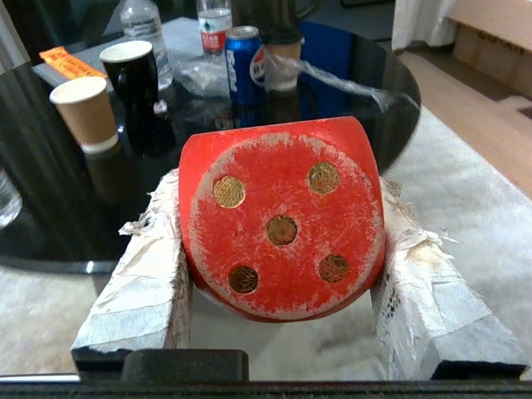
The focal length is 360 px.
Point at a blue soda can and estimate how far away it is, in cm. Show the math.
Pixel: (244, 51)
Opposite edges: (244, 25), (245, 104)
Size in the image = √((245 - 244)² + (104 - 25)²) = 79 px
Actual size ≈ 12.7 cm
Distance from the camera = focal length × actual size / size in the image = 360 × 12.7 / 79 = 57.9 cm
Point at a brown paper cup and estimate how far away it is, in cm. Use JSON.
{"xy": [281, 73], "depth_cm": 63.4}
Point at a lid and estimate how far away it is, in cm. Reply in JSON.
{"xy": [520, 21], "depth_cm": 131.1}
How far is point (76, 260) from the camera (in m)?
0.40
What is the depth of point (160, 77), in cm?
70.4
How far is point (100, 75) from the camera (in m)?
0.78
